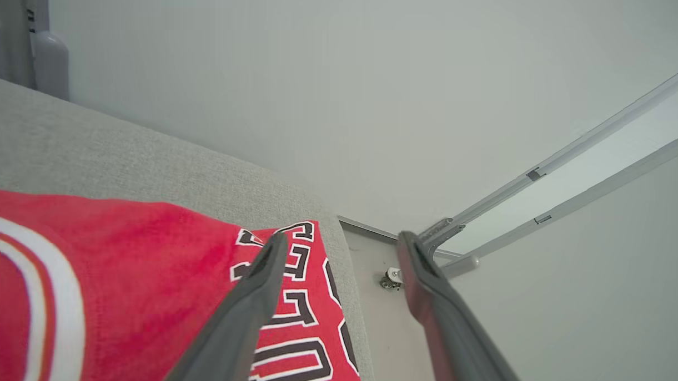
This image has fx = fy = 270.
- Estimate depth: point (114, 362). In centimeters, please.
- roughly 11.6 centimeters
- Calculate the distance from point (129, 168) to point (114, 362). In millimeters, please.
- roughly 150 millimeters
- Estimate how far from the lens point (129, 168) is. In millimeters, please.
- roughly 213 millimeters
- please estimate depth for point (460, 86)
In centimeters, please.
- roughly 49.3 centimeters
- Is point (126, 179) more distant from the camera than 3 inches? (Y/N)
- Y
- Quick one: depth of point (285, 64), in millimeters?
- roughly 439 millimeters
